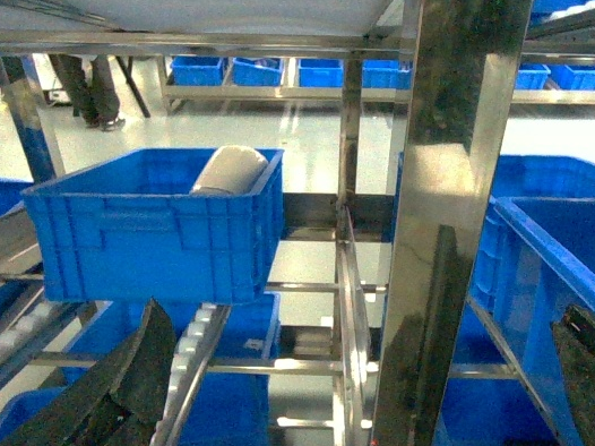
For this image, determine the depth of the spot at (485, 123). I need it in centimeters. roughly 16.9 centimeters
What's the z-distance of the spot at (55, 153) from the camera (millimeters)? roughly 1035 millimeters
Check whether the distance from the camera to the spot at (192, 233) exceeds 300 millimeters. yes
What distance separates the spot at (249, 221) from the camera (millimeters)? roughly 624 millimeters
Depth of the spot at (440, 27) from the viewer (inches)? roughly 6.0 inches
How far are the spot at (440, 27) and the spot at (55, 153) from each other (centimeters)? roughly 105.8 centimeters
